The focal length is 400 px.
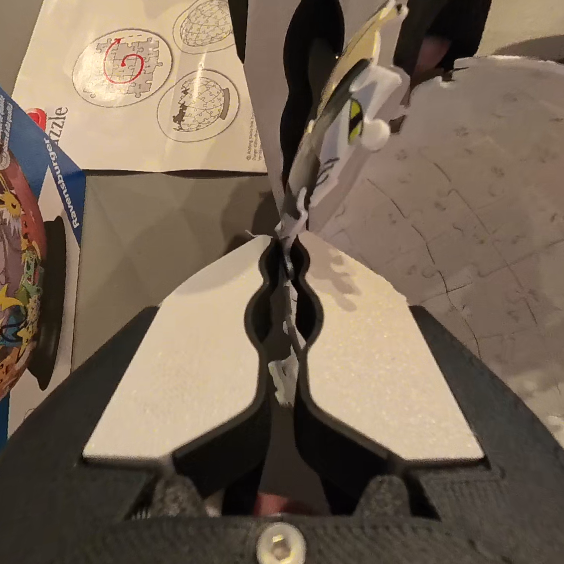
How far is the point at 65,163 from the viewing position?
0.209 meters

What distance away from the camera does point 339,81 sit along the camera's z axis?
0.092 meters

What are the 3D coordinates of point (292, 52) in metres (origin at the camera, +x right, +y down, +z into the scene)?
(0.004, -0.083, 0.143)

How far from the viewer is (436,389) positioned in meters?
0.074

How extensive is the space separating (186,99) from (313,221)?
14.6 cm

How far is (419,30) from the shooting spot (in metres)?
0.117

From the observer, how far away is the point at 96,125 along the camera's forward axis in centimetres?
23.8

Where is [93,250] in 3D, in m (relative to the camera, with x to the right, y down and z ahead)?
(-0.101, -0.017, 0.215)

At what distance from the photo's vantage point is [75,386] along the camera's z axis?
0.076m

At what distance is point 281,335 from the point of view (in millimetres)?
193

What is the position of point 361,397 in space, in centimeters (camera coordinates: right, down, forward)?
(1.4, 2.1, 7.3)

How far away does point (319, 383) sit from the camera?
0.248 ft

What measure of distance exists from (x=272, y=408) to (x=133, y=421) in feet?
0.397

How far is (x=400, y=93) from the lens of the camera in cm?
8.6
